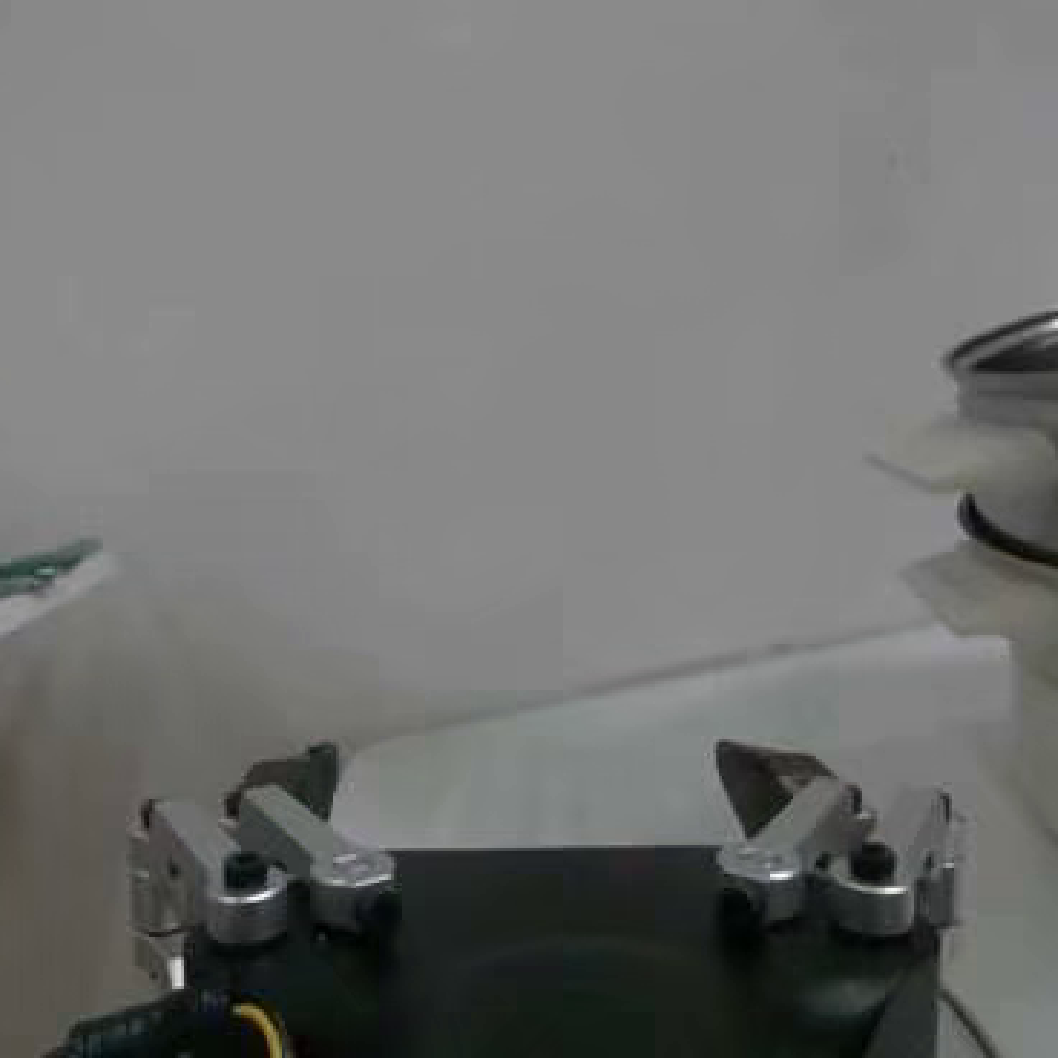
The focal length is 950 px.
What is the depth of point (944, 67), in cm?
61.5
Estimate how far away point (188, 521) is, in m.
0.749
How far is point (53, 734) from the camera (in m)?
0.803
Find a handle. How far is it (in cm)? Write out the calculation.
Pixel: (984, 599)
Edges: (968, 636), (1005, 571)
Size in pixels = √((1005 - 968)² + (636 - 571)²) = 75 px
Real size ≈ 3.0 cm
Depth = focal length · real size / size in pixels = 950 · 3.0 / 75 = 38.0 cm
